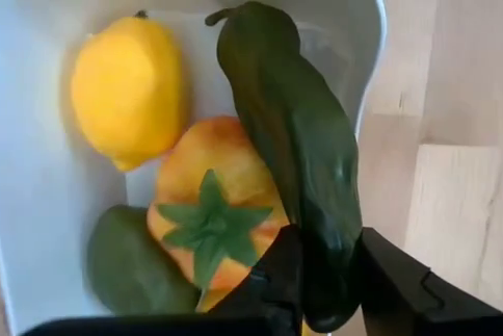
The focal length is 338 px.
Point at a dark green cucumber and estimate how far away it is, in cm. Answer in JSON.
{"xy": [293, 136], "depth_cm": 10.0}
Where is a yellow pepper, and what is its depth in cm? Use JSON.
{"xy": [216, 223], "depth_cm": 13.1}
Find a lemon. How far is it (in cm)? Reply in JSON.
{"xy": [127, 87], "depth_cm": 14.2}
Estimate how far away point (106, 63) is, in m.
0.140
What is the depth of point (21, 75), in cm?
12.9
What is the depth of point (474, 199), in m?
0.190
